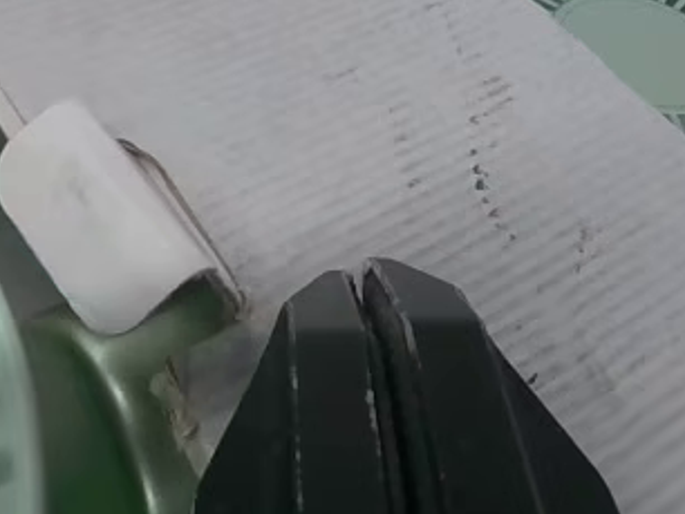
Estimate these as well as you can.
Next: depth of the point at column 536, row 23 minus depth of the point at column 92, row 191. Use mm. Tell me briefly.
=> The point at column 536, row 23 is farther by 50 mm.
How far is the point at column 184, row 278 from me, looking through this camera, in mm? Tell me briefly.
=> The point at column 184, row 278 sits about 91 mm away.
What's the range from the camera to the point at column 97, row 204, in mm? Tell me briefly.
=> 95 mm, roughly.
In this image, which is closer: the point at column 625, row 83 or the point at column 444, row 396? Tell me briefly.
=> The point at column 444, row 396 is in front.
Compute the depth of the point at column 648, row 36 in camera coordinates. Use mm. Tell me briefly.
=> 151 mm.
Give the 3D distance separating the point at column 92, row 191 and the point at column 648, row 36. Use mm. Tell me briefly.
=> 102 mm
